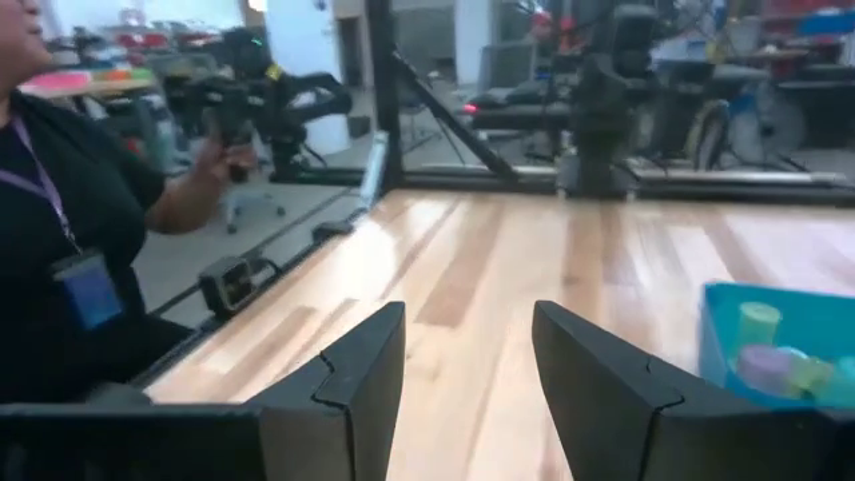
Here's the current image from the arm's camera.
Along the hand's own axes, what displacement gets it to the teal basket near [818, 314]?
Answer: 0.268 m to the right, 0.101 m down, 0.177 m forward
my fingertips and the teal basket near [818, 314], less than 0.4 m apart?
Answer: yes
